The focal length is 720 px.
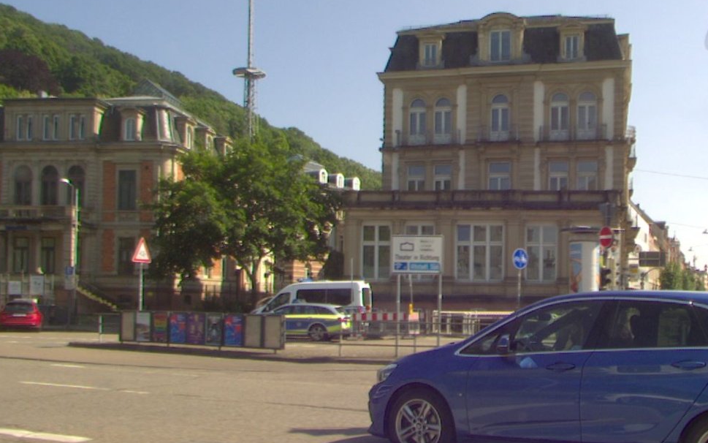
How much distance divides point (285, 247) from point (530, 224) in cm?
1337

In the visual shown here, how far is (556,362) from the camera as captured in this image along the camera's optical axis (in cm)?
566

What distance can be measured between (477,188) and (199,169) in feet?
53.6

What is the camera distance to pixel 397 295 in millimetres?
38095

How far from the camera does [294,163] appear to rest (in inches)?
1715

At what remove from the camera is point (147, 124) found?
4975 centimetres

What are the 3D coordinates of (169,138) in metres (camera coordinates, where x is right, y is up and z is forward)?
(-11.68, 5.04, 49.36)

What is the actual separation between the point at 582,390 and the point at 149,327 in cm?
1906

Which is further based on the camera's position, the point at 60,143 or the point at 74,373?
the point at 60,143

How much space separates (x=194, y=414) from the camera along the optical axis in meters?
9.24

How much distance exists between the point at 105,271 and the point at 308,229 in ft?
48.7

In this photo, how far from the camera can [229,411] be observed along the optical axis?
9625 mm

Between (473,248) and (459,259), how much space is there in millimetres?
6359

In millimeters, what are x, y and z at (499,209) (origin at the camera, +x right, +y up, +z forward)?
(7640, 635, 37042)

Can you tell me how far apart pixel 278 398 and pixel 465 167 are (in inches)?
1376

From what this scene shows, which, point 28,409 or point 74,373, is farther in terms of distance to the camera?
point 74,373

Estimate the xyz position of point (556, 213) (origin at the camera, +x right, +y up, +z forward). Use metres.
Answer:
(10.65, 0.46, 36.68)

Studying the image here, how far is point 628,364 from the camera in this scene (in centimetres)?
529

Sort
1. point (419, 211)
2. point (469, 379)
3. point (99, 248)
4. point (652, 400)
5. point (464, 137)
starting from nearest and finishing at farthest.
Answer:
point (652, 400)
point (469, 379)
point (419, 211)
point (464, 137)
point (99, 248)

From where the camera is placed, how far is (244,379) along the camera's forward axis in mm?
14432

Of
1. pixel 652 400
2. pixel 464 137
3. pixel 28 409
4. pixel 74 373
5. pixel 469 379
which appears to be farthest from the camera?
pixel 464 137

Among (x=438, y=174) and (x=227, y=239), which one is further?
(x=438, y=174)

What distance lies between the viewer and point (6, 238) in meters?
50.2
